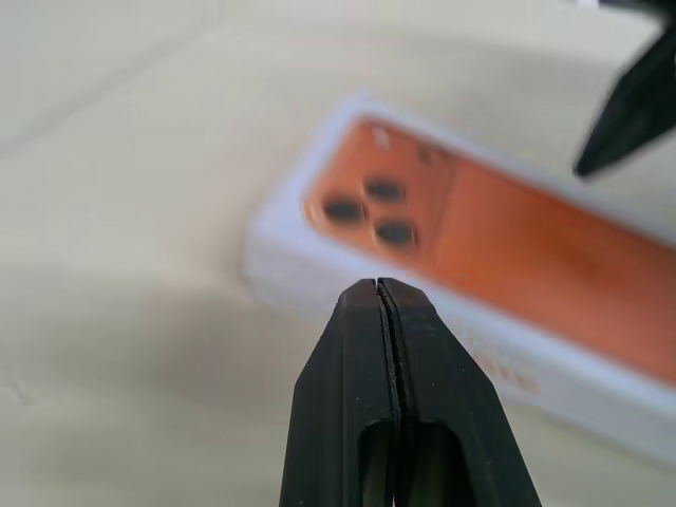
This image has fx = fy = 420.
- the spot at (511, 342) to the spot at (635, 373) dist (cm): 3.9
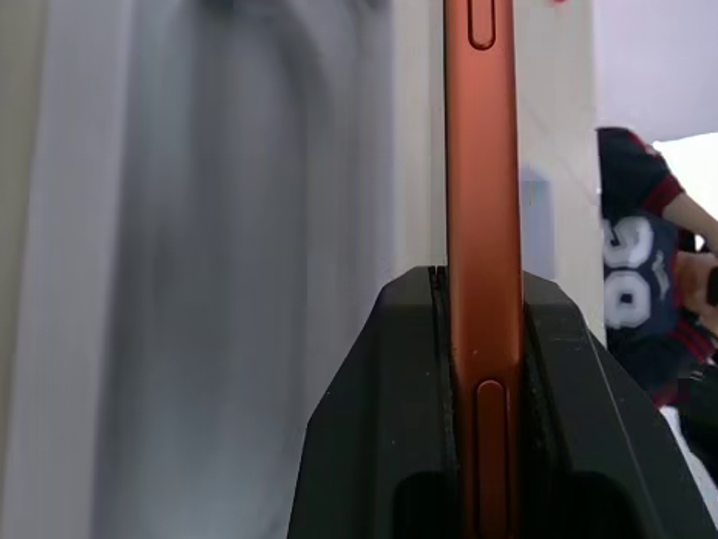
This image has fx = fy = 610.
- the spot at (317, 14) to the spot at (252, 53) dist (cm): 3.6
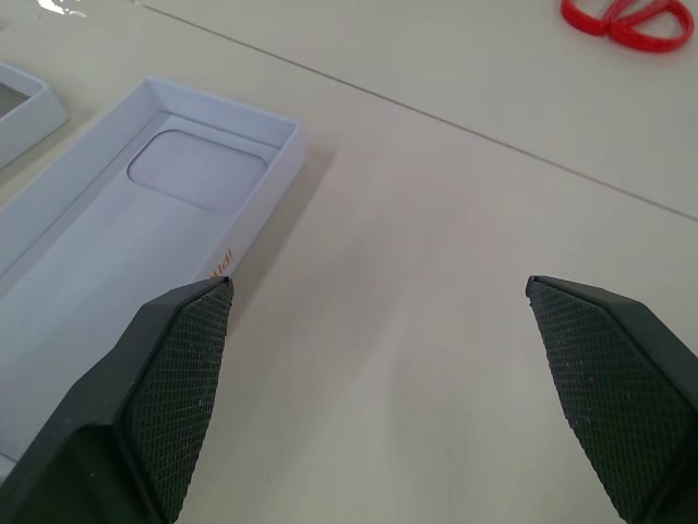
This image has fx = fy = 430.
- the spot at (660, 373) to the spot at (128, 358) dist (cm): 7.7
